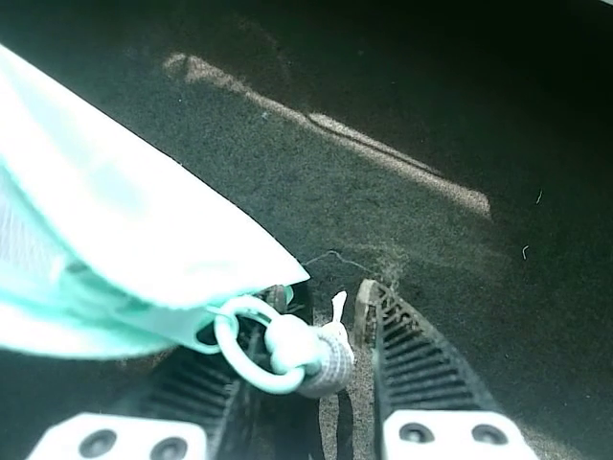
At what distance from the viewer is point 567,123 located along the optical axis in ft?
0.885

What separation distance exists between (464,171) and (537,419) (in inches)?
5.72

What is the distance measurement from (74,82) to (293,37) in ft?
0.464

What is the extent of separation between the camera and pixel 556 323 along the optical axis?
24.7cm

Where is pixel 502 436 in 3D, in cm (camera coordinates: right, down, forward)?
(3.3, 3.7, 7.8)

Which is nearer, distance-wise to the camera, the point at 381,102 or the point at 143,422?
the point at 143,422

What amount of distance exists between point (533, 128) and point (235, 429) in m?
0.257

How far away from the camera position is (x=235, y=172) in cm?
26.2

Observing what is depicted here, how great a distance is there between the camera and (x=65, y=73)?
27.4 cm

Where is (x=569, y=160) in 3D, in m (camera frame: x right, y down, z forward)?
(0.154, -0.043, 0.266)

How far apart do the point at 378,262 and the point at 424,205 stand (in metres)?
0.045

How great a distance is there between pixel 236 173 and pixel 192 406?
0.627 ft

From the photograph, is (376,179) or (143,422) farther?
(376,179)

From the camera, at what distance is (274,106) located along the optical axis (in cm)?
27.1

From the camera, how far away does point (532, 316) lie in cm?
24.7

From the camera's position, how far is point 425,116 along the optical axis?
10.63 inches

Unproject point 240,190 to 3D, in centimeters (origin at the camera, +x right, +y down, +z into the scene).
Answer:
(-4.7, -2.4, 26.0)

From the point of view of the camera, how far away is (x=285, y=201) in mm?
259

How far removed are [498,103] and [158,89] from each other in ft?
0.701

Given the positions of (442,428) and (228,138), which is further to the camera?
(228,138)

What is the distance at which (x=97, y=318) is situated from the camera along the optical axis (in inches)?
3.44
